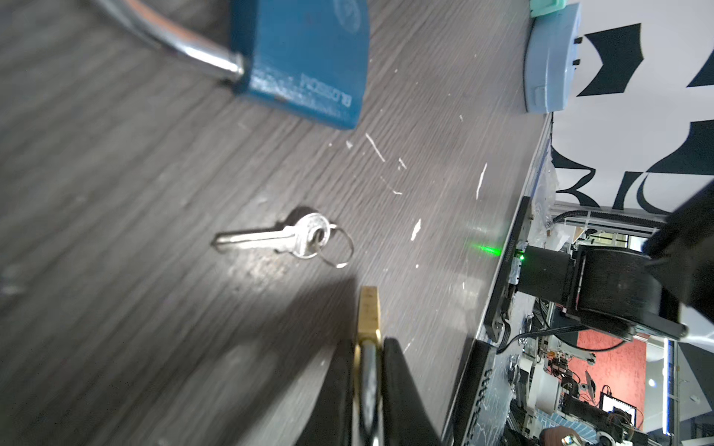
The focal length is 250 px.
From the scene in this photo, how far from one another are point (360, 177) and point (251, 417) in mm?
85

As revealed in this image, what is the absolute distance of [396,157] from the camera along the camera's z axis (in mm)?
119

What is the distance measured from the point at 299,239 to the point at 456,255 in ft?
0.50

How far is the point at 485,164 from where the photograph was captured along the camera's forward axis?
22.5 cm

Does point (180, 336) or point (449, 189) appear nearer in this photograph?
point (180, 336)

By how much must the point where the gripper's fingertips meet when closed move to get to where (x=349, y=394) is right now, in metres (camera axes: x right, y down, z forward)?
(-0.004, -0.002, -0.022)

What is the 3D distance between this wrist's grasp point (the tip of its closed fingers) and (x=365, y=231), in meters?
0.05

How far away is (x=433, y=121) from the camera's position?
141 mm

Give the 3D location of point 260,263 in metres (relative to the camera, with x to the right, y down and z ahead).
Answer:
(-0.031, 0.014, 0.074)

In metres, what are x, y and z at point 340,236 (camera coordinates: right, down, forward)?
(-0.010, 0.009, 0.098)

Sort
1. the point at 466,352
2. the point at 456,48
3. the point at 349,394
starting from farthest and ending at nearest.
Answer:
the point at 466,352, the point at 456,48, the point at 349,394

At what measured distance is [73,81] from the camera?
4.3cm

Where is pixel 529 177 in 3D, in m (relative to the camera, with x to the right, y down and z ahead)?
(0.263, -0.054, 0.401)

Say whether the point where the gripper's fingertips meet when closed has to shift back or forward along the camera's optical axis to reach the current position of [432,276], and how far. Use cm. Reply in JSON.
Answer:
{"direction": "forward", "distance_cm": 7.7}

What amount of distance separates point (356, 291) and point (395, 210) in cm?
4.1

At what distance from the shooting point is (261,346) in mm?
78

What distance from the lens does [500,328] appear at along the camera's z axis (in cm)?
31.8

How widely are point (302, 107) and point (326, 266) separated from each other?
0.176ft

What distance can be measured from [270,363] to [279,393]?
0.01 metres

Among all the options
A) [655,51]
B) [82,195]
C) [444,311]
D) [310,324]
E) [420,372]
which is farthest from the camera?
[655,51]

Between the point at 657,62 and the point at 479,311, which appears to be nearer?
the point at 479,311

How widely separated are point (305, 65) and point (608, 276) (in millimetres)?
357

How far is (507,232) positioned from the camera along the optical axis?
33.4 centimetres

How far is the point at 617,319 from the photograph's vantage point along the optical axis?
0.865ft

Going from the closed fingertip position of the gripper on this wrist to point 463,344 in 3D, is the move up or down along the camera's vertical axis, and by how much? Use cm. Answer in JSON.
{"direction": "down", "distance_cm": 7.4}

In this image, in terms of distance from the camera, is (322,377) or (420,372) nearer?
(322,377)

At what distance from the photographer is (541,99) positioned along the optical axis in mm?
294
